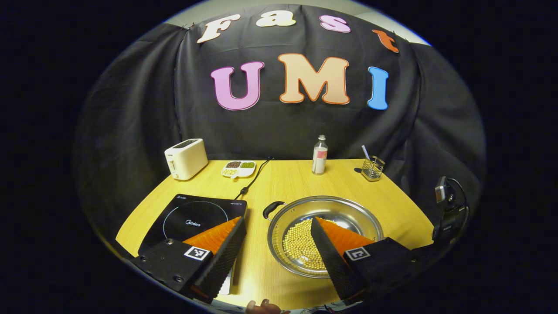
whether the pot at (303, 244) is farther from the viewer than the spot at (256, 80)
no
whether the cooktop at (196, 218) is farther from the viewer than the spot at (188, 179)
no
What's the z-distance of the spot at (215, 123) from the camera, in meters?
~0.701 m
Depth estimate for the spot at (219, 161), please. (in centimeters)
~73.9 cm
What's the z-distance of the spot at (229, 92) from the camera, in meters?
~0.609 m
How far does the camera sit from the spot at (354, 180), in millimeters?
~518 mm
